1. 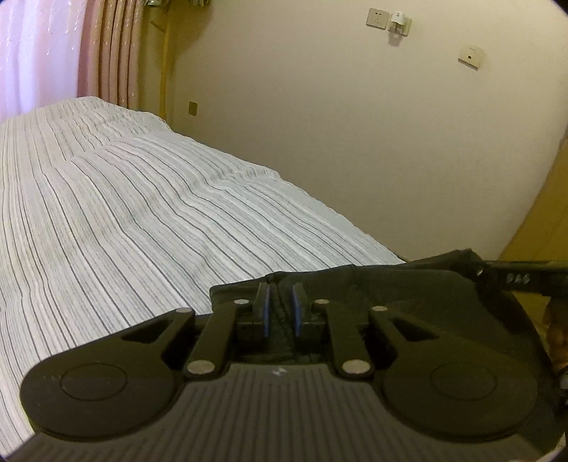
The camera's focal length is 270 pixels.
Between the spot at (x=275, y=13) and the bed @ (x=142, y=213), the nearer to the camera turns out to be the bed @ (x=142, y=213).
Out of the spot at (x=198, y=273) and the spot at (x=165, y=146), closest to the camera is the spot at (x=198, y=273).
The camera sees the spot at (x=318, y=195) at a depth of 45.3 in.
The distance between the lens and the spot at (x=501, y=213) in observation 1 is 28.6 in.
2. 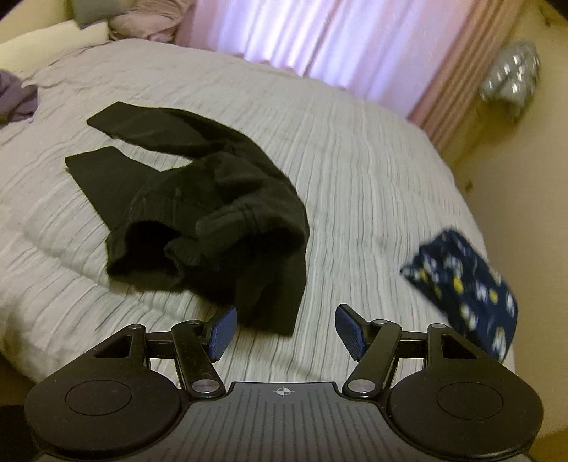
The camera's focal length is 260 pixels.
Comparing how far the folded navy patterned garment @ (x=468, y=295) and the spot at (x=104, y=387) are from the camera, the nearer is the spot at (x=104, y=387).
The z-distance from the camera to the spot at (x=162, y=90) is 26.8 in.
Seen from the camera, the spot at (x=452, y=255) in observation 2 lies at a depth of 18.2 in.
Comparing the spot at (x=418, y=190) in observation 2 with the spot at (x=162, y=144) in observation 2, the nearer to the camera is the spot at (x=162, y=144) in observation 2.
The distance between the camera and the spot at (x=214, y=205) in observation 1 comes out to 11.9 in.
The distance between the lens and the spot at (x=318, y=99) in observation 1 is 36.9 in.
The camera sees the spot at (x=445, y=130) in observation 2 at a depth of 63.7 in.
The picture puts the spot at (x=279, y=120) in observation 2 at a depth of 29.1 in.
